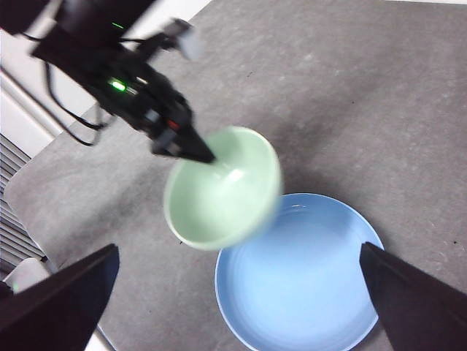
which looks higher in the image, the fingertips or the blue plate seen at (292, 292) In the image, the fingertips appear higher than the blue plate seen at (292, 292).
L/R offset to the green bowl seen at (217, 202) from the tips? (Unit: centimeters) Approximately 2.7 cm to the left.
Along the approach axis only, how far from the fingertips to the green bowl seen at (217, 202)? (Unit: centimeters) Roughly 25.7 cm ahead of the tips.
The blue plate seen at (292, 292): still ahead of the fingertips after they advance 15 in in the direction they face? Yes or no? No.
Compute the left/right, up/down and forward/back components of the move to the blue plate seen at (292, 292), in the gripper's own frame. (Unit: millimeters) It's 61 mm to the right, 192 mm down and 201 mm forward in the gripper's frame.
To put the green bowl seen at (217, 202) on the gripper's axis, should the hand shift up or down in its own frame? For pointing at the green bowl seen at (217, 202), the required vertical shift in the end effector's frame is down.
